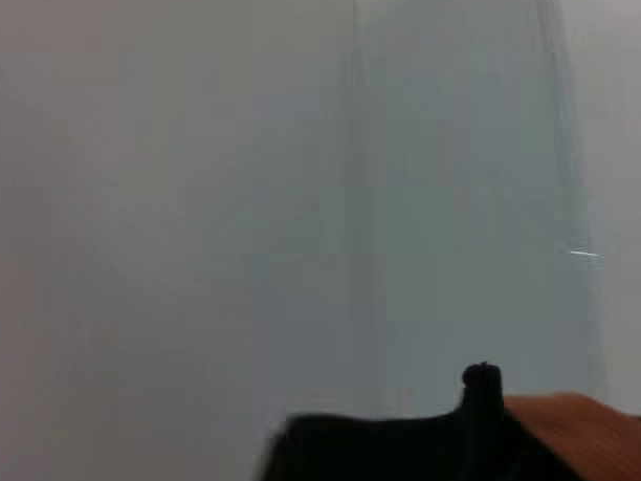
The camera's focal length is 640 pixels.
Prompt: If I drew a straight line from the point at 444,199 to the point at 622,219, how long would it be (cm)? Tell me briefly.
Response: That's roughly 25.2cm.

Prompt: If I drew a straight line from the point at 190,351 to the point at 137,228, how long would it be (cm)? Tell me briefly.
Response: That's roughly 11.0cm.

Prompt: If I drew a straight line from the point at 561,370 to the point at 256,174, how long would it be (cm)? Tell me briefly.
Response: That's roughly 43.9cm.

